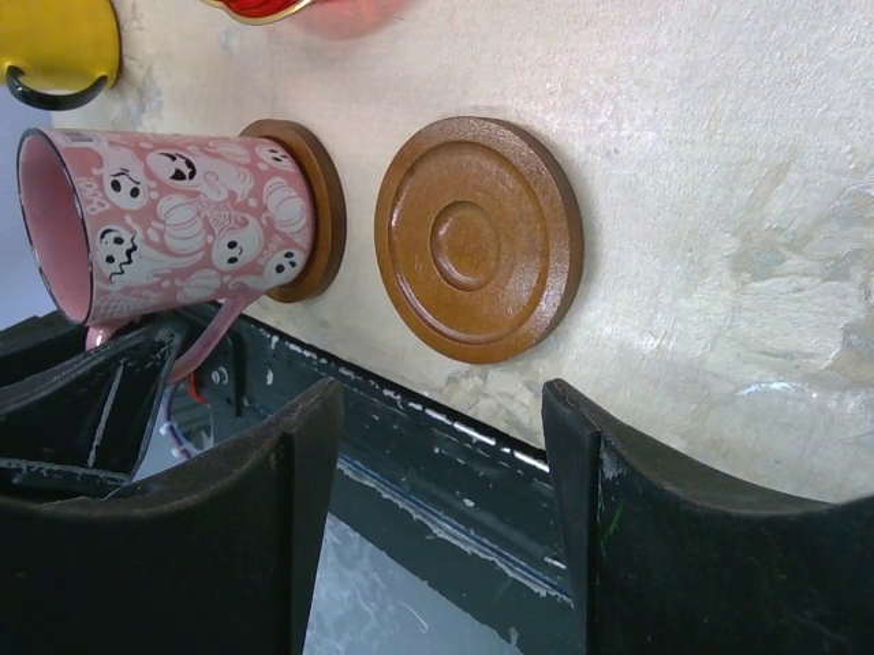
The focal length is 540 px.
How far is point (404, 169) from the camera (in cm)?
24.9
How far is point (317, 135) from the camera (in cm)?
29.9
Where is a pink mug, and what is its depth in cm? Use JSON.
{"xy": [146, 224], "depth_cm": 22.8}
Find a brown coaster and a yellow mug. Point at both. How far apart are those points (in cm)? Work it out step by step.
Brown coaster: at (478, 210), depth: about 23.5 cm
Yellow mug: at (59, 44), depth: about 38.4 cm
Offset in the image plane: about 33.3 cm
Depth offset = 38.4 - 23.5 = 14.9 cm
Straight-line distance = sqrt(offset in the image plane^2 + depth offset^2) = sqrt(33.3^2 + 14.9^2) = 36.5 cm
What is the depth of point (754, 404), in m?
0.189
